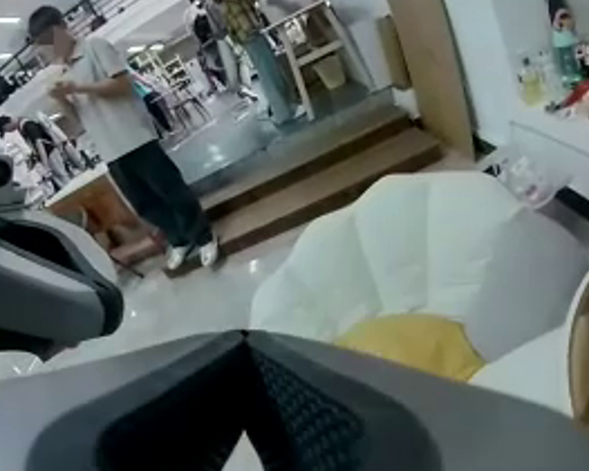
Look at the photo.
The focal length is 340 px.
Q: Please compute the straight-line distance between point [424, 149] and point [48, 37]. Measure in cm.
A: From point [424, 149] to point [48, 37] it is 210.8 cm.
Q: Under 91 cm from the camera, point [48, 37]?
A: No
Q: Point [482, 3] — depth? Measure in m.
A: The distance from the camera to point [482, 3] is 0.998 m.
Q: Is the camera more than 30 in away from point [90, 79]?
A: Yes
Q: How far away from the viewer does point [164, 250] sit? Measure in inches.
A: From the viewpoint of this photo, point [164, 250] is 92.8 in away.
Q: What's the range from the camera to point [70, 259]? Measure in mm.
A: Measured from the camera, point [70, 259] is 163 mm away.
